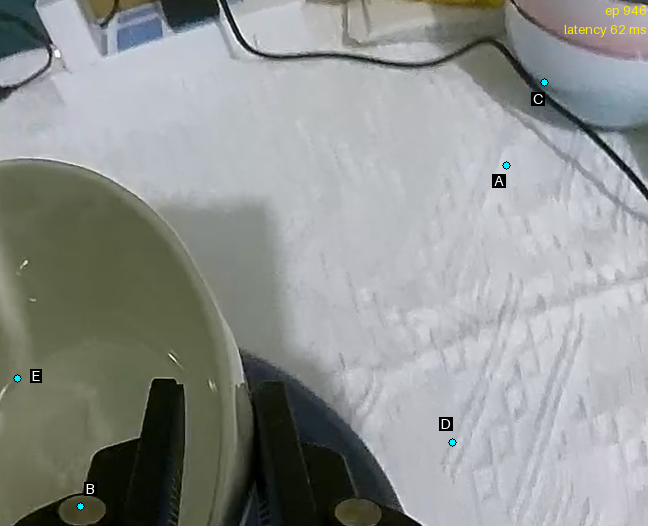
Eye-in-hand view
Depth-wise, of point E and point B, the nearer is point B.
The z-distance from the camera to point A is 0.30 m.
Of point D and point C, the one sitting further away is point C.
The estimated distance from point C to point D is 0.18 m.
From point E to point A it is 0.25 m.
